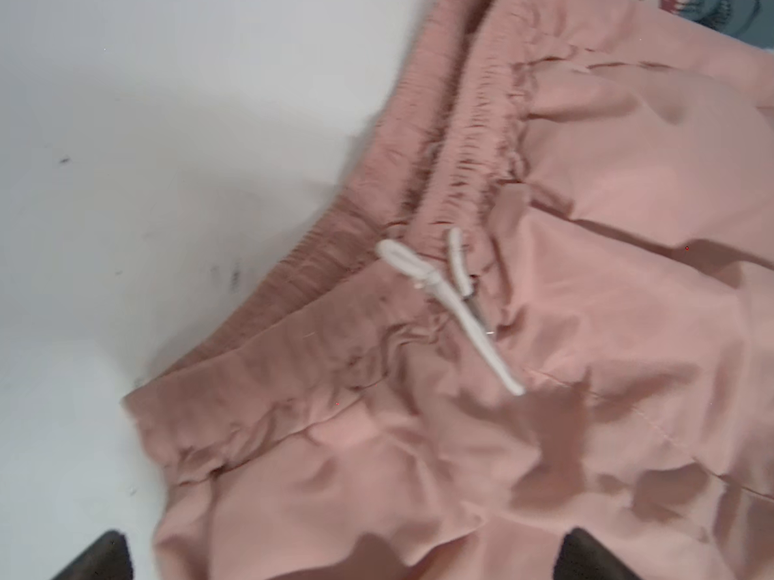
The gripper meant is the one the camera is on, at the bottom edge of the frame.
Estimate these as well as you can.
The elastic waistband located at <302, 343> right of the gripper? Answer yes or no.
no
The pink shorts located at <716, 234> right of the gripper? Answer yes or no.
yes
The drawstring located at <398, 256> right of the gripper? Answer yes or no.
yes
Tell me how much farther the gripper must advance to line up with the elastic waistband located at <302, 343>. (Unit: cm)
9.8 cm
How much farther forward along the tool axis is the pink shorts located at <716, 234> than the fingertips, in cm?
18.8 cm
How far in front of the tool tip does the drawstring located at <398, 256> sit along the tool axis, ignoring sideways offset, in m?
0.120 m
